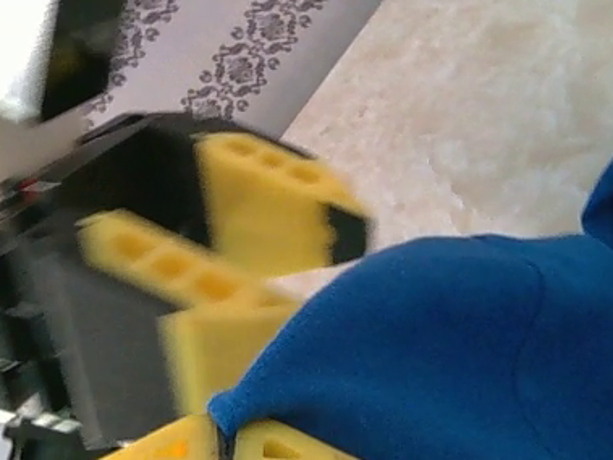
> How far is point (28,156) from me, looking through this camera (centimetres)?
18.5 centimetres.
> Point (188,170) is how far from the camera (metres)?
0.214 metres.
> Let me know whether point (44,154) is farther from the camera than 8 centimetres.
Yep.
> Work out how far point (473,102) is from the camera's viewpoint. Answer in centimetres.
51.0 centimetres.
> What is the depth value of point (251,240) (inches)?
8.5 inches.
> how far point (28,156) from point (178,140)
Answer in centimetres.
4.9 centimetres.
